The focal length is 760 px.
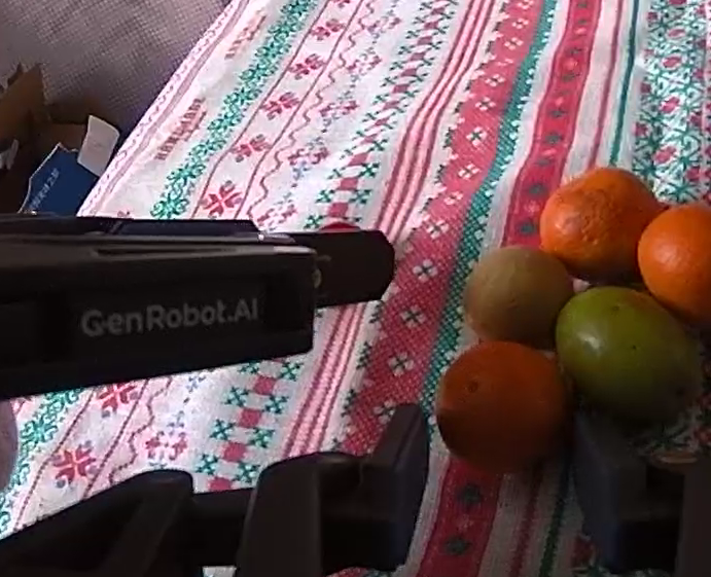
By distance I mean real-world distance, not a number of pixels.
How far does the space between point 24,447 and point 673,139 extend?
0.766ft

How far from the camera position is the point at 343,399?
0.203 m

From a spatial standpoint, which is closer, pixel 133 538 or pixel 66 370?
pixel 133 538

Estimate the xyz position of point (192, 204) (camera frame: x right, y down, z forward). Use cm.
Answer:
(-6.5, -3.2, 29.7)

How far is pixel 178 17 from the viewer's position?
1.808 ft

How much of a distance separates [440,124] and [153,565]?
211 mm

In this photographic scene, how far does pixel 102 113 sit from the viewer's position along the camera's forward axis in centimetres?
60.9

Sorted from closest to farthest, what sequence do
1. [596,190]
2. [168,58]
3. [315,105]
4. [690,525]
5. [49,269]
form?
1. [690,525]
2. [49,269]
3. [596,190]
4. [315,105]
5. [168,58]

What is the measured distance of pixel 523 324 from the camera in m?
0.176

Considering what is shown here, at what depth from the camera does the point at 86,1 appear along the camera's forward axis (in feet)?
1.796

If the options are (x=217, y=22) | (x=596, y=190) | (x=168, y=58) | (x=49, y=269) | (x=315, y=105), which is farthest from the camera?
(x=168, y=58)

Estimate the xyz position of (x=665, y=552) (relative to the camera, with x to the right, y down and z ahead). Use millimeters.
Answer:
(40, 36, 91)

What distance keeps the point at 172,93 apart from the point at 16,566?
0.331 metres

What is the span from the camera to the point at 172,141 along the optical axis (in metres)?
0.337

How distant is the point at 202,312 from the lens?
0.125 m

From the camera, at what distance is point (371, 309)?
0.718ft

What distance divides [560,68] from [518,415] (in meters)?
0.154

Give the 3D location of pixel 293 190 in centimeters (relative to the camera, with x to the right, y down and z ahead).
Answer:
(-2.3, -3.5, 27.6)

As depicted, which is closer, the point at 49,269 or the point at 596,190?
the point at 49,269

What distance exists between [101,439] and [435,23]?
0.217 m

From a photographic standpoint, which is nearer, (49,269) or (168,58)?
(49,269)

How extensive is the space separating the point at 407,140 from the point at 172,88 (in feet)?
0.549

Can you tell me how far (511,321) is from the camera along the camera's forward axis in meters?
0.177
